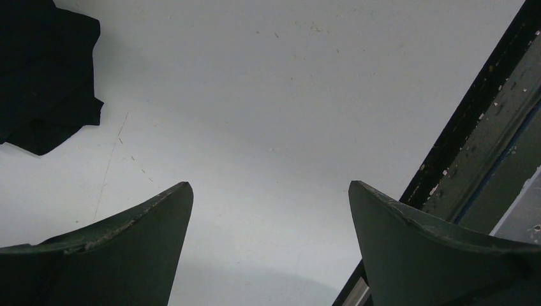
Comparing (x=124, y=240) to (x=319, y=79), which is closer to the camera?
(x=124, y=240)

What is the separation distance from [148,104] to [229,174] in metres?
0.102

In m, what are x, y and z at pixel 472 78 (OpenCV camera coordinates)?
(0.224, -0.084, 0.305)

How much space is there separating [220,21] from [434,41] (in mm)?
220

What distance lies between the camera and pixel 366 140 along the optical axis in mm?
303

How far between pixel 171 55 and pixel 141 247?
0.200 m

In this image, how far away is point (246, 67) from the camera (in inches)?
10.22

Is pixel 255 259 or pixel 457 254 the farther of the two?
pixel 255 259

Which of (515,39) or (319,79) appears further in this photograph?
(515,39)

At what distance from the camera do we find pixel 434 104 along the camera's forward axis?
306 millimetres

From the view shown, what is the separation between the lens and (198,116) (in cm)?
26.4

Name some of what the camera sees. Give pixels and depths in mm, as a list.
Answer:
- black garment (45, 70): 209 mm

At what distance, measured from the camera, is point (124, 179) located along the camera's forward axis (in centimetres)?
26.8

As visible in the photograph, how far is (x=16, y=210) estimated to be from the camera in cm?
25.9

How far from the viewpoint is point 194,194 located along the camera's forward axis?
0.285 metres

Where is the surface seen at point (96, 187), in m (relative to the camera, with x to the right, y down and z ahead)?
(-0.171, 0.033, 0.265)

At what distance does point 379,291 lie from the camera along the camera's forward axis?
0.354ft

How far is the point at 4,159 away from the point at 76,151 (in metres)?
0.060
